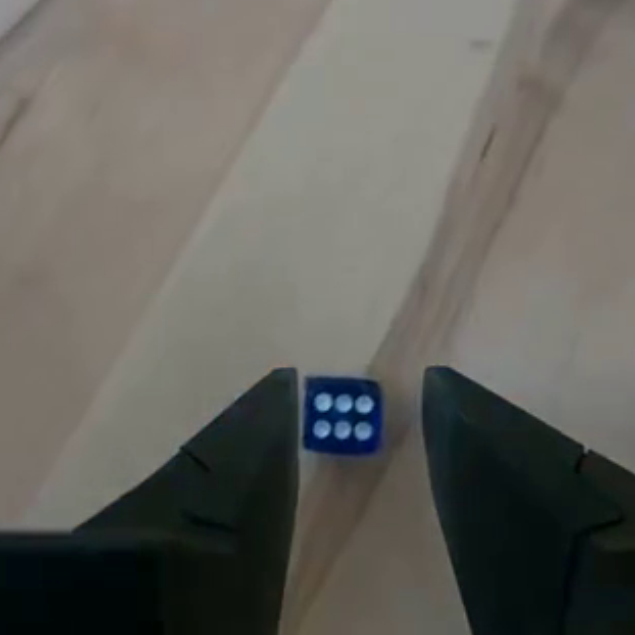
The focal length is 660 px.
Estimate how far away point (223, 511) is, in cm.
6.1
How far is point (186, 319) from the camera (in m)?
0.13
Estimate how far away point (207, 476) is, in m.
0.07
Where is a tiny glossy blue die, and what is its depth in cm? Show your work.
Location: (344, 399)
Opposite edges: (341, 454), (345, 379)
Size in the image = √((345 − 341)² + (454 − 379)²) = 75 px
Actual size ≈ 1.3 cm
Depth = focal length × actual size / size in the image = 660 × 1.3 / 75 = 11.4 cm
